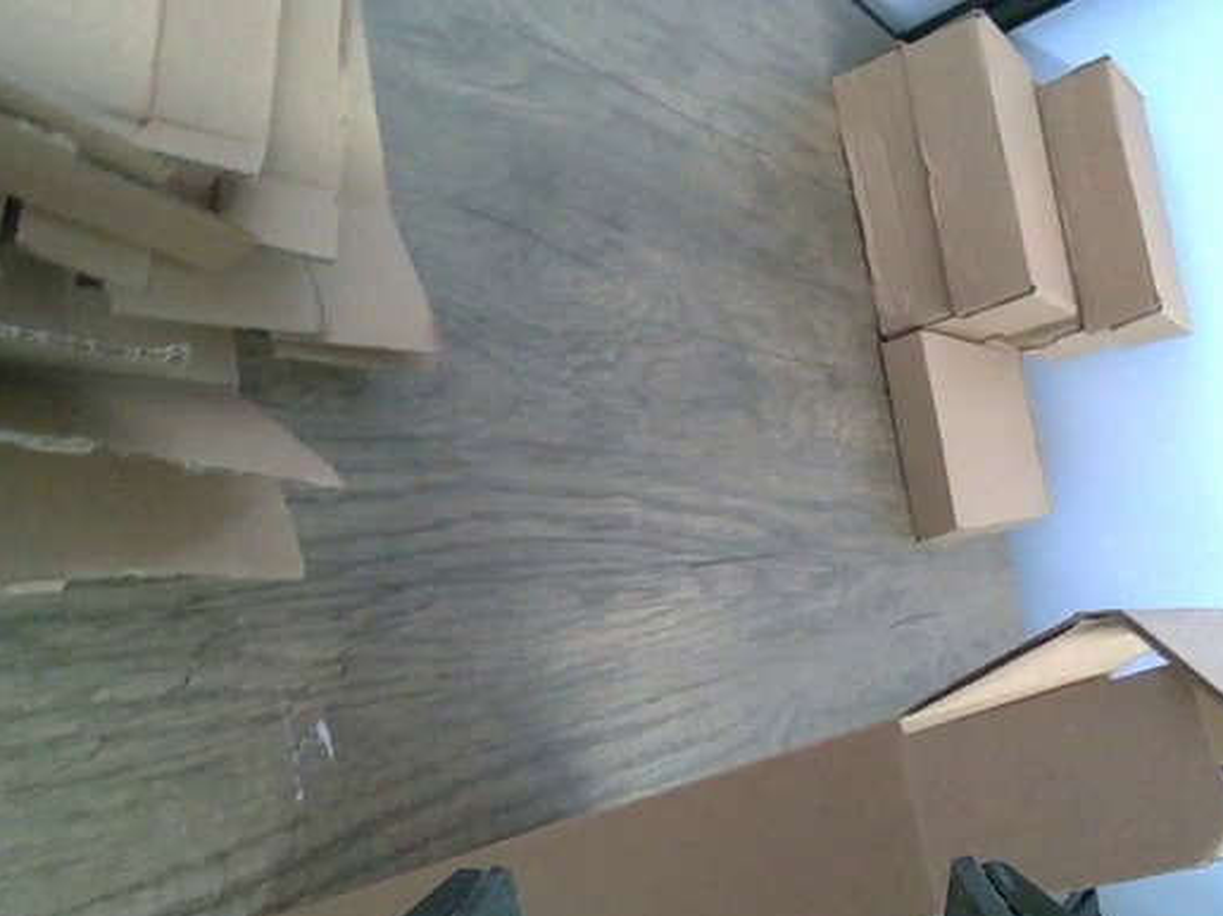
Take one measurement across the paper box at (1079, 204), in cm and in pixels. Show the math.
Physical span ≈ 18.6 cm
Edges: (1058, 82), (1105, 346)
Span in pixels = √((1105 − 1058)² + (346 − 82)²) = 268 px
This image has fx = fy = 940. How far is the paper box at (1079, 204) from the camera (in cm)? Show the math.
Depth = focal length × physical span ÷ span in pixels = 940 × 18.6 ÷ 268 = 65.2 cm
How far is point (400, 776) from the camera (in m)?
0.290
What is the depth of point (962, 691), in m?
0.137
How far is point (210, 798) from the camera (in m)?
0.243
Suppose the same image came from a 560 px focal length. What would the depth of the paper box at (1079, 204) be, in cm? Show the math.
Depth = focal length × physical span ÷ span in pixels = 560 × 18.6 ÷ 268 = 38.9 cm
